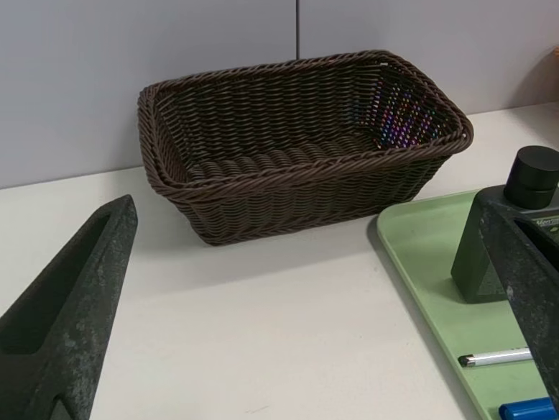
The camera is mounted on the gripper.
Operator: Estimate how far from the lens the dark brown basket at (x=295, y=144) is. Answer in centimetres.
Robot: about 56.6 cm
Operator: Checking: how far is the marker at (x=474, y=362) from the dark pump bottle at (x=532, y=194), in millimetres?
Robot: about 129 mm
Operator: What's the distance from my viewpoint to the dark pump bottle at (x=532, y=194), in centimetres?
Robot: about 31.9 cm
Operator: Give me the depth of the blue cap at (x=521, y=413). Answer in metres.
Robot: about 0.306 m
